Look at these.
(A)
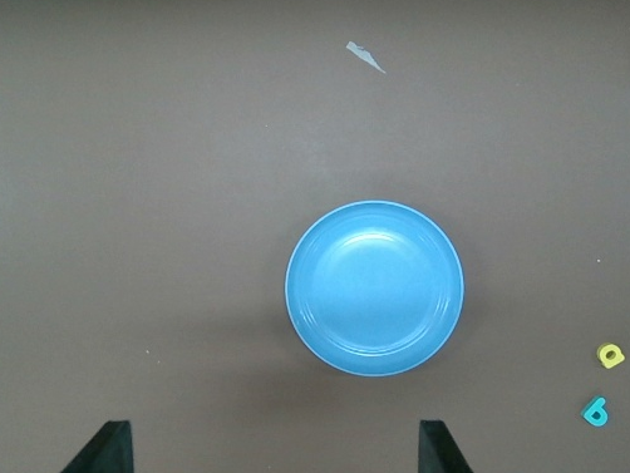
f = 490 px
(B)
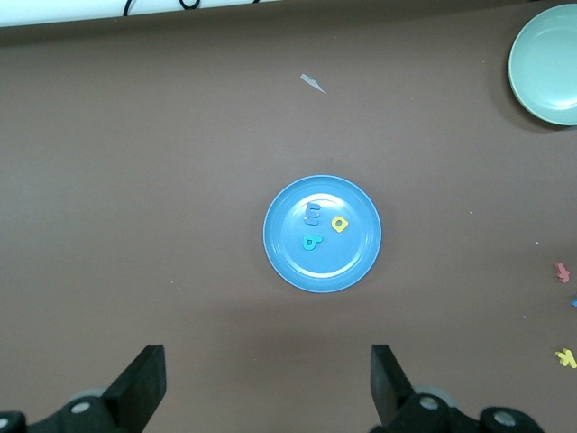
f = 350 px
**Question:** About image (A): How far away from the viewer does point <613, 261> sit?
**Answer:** 557 mm.

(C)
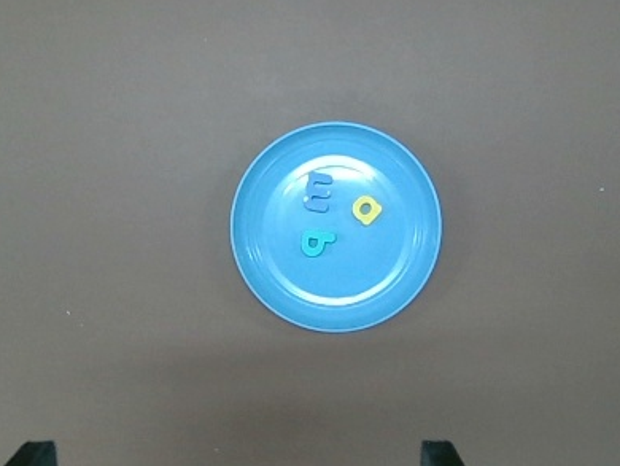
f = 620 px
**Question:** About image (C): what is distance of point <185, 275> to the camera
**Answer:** 609 mm.

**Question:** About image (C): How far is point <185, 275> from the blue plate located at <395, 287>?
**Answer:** 205 mm.

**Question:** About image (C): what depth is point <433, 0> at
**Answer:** 595 mm.

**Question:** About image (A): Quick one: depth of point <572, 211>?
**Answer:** 557 mm.

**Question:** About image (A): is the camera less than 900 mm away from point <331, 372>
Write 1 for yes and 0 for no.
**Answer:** 1

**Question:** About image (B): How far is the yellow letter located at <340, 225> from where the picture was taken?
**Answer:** 601 mm.

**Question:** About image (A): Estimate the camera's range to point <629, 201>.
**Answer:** 554 mm.

